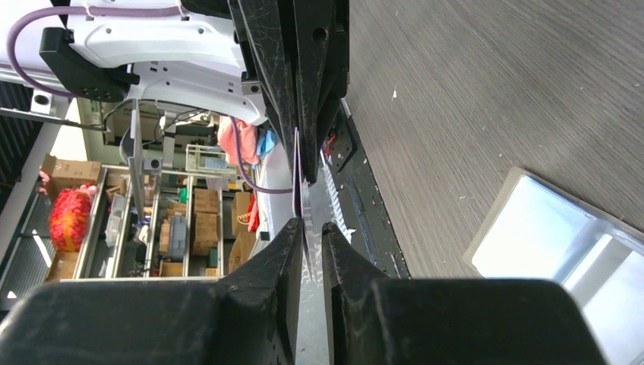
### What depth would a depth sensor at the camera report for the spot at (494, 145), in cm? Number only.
30.8

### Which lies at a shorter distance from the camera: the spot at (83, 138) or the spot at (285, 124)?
spot at (285, 124)

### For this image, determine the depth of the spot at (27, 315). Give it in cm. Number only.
3.2

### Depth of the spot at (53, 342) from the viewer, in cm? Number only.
3.1

